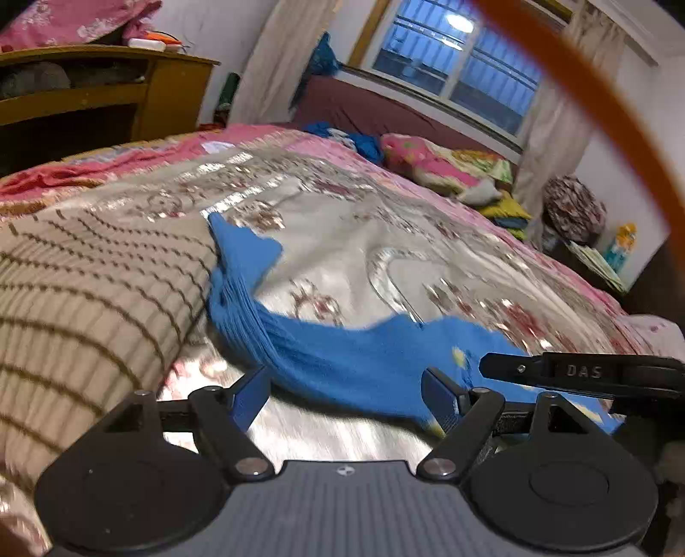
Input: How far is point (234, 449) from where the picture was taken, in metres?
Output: 0.065 metres.
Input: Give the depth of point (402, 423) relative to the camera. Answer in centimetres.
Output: 21.5 centimetres.
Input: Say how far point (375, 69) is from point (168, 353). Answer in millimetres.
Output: 2499 millimetres.
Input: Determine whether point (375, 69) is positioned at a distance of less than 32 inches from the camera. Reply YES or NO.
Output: NO.
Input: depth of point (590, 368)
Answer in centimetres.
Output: 11.7 centimetres.
